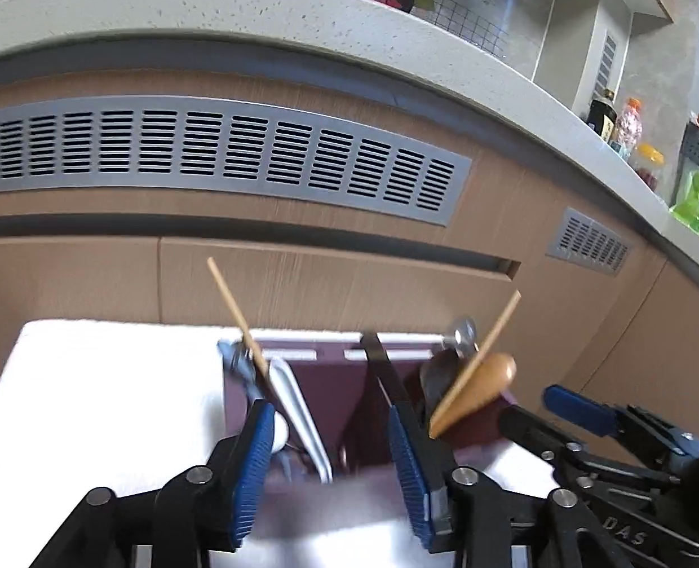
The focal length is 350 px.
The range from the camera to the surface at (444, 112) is 0.294 meters.
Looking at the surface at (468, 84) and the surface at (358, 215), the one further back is the surface at (358, 215).
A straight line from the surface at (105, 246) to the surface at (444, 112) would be 0.339 meters long.
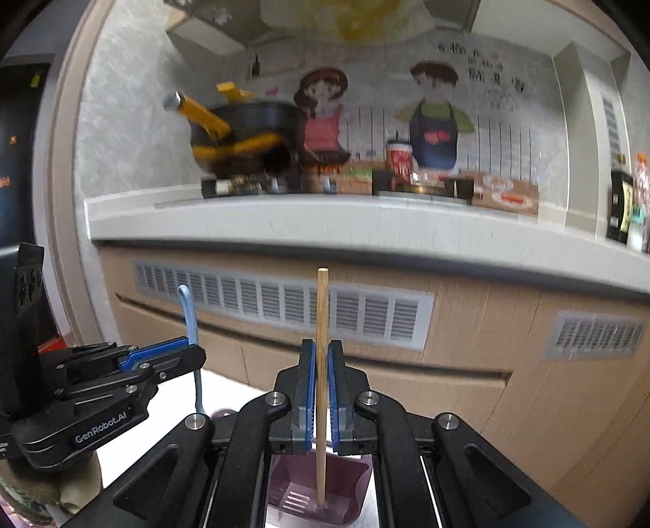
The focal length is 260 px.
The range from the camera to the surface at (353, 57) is 0.691 meters.
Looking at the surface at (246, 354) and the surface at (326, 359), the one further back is the surface at (246, 354).
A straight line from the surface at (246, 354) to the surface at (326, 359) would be 0.348 meters long.
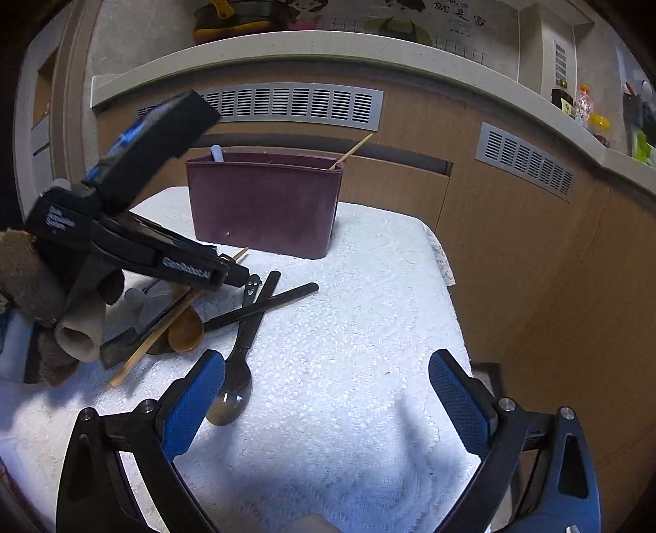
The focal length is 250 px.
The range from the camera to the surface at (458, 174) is 0.399 meters.
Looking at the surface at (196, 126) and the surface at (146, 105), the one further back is the surface at (146, 105).
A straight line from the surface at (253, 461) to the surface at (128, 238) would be 0.132 meters long.
